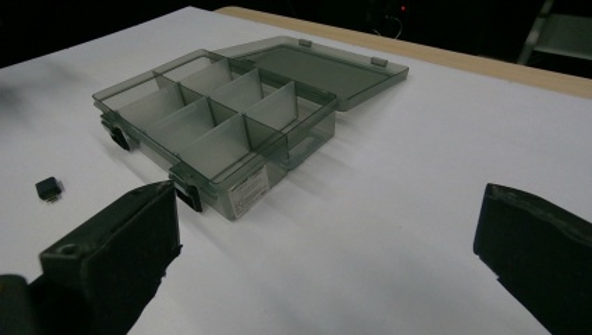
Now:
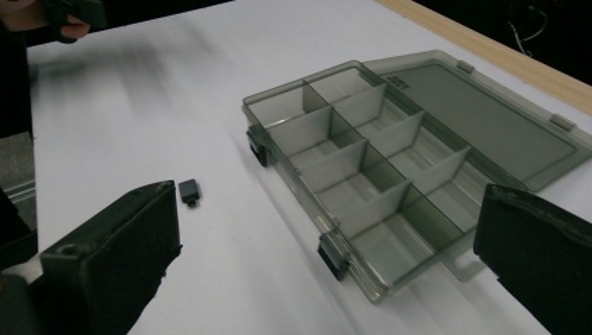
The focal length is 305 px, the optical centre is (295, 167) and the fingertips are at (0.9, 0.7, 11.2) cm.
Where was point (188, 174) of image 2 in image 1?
[49, 175]
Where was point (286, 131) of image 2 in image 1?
[135, 109]
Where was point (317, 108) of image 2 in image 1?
[165, 87]
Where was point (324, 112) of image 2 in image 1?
[171, 88]
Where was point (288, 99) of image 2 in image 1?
[143, 90]
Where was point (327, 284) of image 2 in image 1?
[188, 218]
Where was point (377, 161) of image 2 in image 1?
[222, 111]
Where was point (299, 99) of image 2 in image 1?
[156, 90]
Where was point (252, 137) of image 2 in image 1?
[106, 125]
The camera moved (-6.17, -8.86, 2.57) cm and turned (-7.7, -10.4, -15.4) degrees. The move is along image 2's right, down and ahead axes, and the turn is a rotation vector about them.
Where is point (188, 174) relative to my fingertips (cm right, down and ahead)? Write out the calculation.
Same point in image 1: (49, 175)
Lens distortion: small
Corrected for the turn = (49, 175) rotated by (7.7, 10.4, 15.4) degrees = (137, 83)
Disparity in y = 83 − 174 = -91 px
Pixels from centre = 83 − 167 = -84 px
Depth = (focal length × move down − pixels from centre × move ahead) ÷ disparity = (305 × (-8.86) − (-84) × 2.57) ÷ (-91) = (-2702.3 − (-215.88)) ÷ (-91) = -2486.42 ÷ (-91) = 27.3 cm
Right of the camera = (x − centre x) × depth ÷ focal length = (188 − 295) × 27.3 ÷ 305 = -9.6 cm
Down from the camera = (y − centre y) × depth ÷ focal length = (174 − 167) × 27.3 ÷ 305 = 0.6 cm
Offset = (right, down, depth) − fingertips = (-9.6, 0.6, 27.3) − (0.9, 0.7, 11.2) = (-10.5, -0.1, 16.1) cm
Between the fingers? no
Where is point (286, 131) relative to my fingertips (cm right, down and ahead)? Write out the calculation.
Same point in image 1: (135, 109)
Lens distortion: small
Corrected for the turn = (135, 109) rotated by (7.7, 10.4, 15.4) degrees = (220, 38)
Disparity in y = 38 − 131 = -93 px
Pixels from centre = 38 − 167 = -129 px
Depth = (focal length × move down − pixels from centre × move ahead) ÷ disparity = (305 × (-8.86) − (-129) × 2.57) ÷ (-93) = (-2702.3 − (-331.53)) ÷ (-93) = -2370.77 ÷ (-93) = 25.5 cm
Right of the camera = (x − centre x) × depth ÷ focal length = (286 − 295) × 25.5 ÷ 305 = -0.8 cm
Down from the camera = (y − centre y) × depth ÷ focal length = (131 − 167) × 25.5 ÷ 305 = -3.0 cm
Offset = (right, down, depth) − fingertips = (-0.8, -3.0, 25.5) − (0.9, 0.7, 11.2) = (-1.7, -3.7, 14.3) cm
Between the fingers? no
